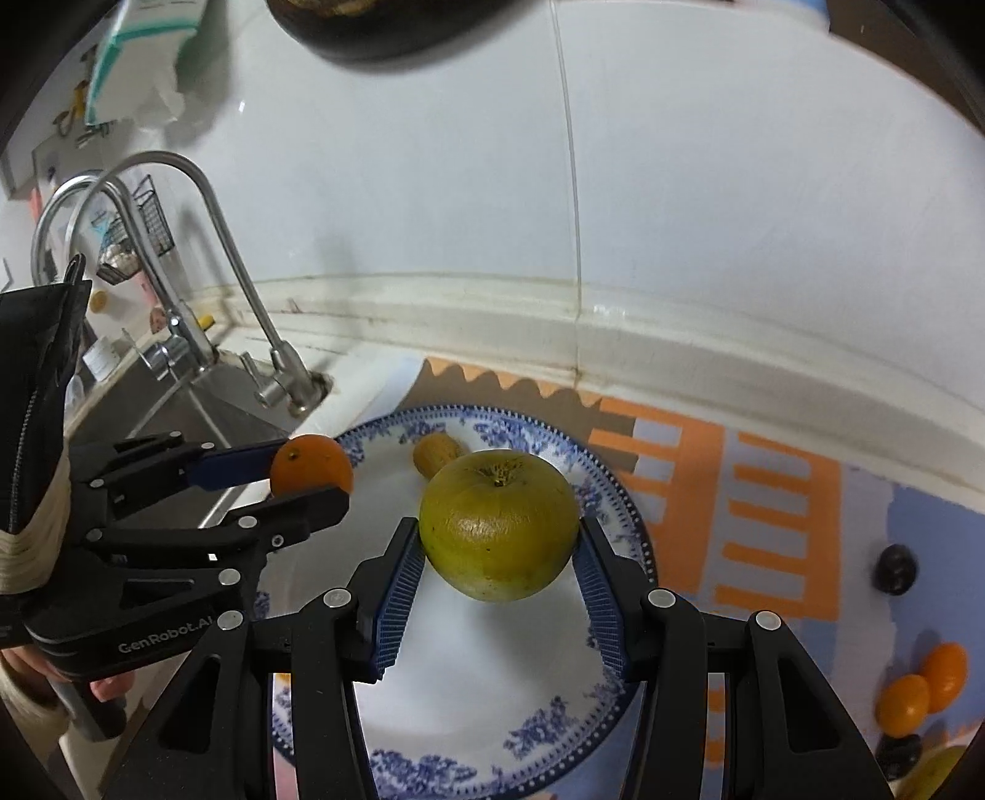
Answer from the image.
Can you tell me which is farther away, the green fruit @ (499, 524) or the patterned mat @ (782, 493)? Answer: The patterned mat.
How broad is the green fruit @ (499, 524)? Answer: 4.7cm.
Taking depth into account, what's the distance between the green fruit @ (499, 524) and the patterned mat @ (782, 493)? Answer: 17.2cm.
